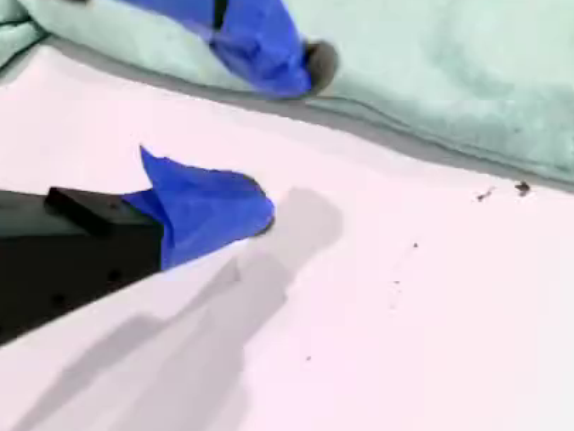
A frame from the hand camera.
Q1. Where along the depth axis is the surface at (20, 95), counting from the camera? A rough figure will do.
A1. 21 centimetres

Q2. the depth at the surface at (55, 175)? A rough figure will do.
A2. 18 centimetres

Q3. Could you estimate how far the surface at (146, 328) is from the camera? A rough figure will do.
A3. 14 centimetres

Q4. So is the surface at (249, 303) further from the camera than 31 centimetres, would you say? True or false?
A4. false

